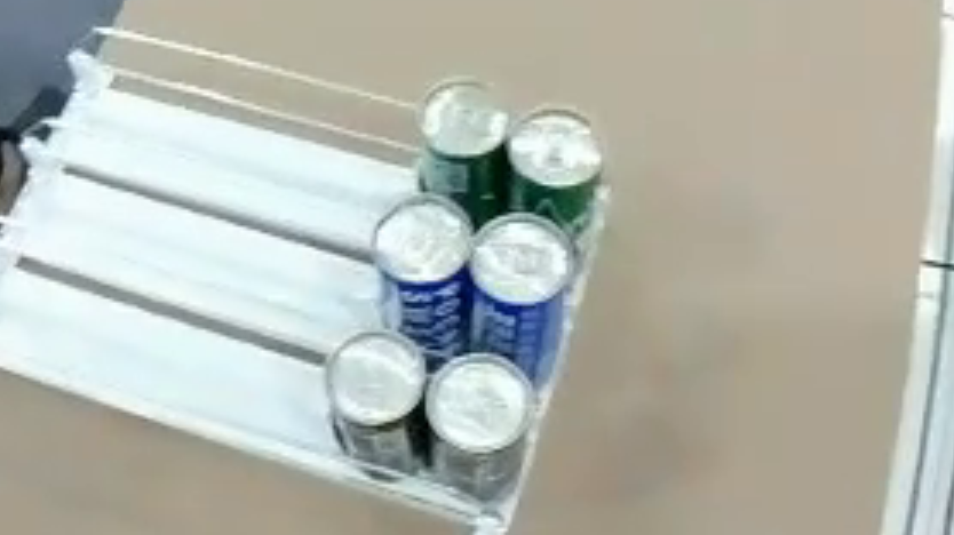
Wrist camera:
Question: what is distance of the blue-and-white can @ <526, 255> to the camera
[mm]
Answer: 621 millimeters

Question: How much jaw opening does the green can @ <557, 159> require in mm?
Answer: 47 millimeters

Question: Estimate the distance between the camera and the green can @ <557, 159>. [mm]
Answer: 646 millimeters

